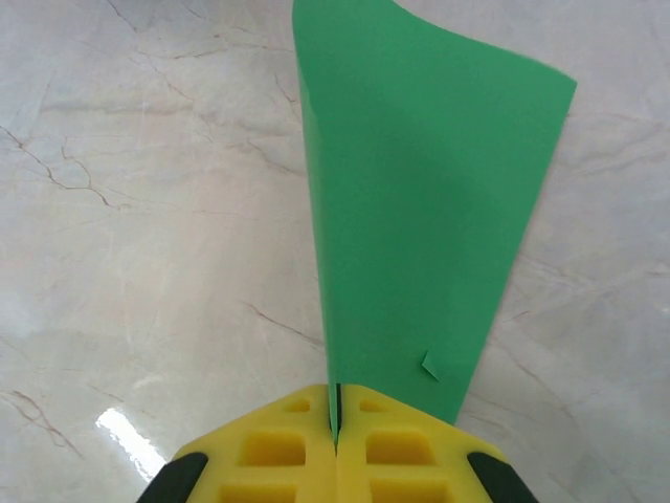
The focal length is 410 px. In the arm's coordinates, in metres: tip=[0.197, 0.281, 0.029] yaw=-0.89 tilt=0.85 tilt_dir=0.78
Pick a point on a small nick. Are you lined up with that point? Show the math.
Small nick: at (429, 365)
Going straight down, the gripper lands at: (345, 410)
Error right in the picture ≈ 0.024 m
Error up in the picture ≈ 0.012 m
Picture right, in the arm's axes = (cos(yaw), sin(yaw)) = (cos(-0.89), sin(-0.89)) = (0.629, -0.777)
Picture up, in the arm's axes = (-sin(yaw), cos(yaw)) = (0.777, 0.629)
Move = error right · picture right + error up · picture up = 0.024 · (0.629, -0.777) + 0.012 · (0.777, 0.629) = (0.024, -0.011) m
Goal = tip + move = (0.197, 0.281) + (0.024, -0.011) = (0.221, 0.270) m
Length of the move = √(0.024² + (-0.011)²) = 0.026 m
Lined up (within 0.02 m)? 0.026 ≥ 0.02, so no
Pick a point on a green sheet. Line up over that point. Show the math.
Green sheet: at (419, 199)
Going straight down, the gripper lands at: (345, 410)
Error right in the picture ≈ 0.025 m
Error up in the picture ≈ 0.062 m
Picture right, in the arm's axes = (cos(yaw), sin(yaw)) = (cos(-0.89), sin(-0.89)) = (0.629, -0.777)
Picture up, in the arm's axes = (-sin(yaw), cos(yaw)) = (0.777, 0.629)
Move = error right · picture right + error up · picture up = 0.025 · (0.629, -0.777) + 0.062 · (0.777, 0.629) = (0.064, 0.020) m
Goal = tip + move = (0.197, 0.281) + (0.064, 0.020) = (0.261, 0.301) m
Length of the move = √(0.064² + 0.020²) = 0.067 m
Lined up before moving (within 0.02 m)? 0.067 ≥ 0.02, so no
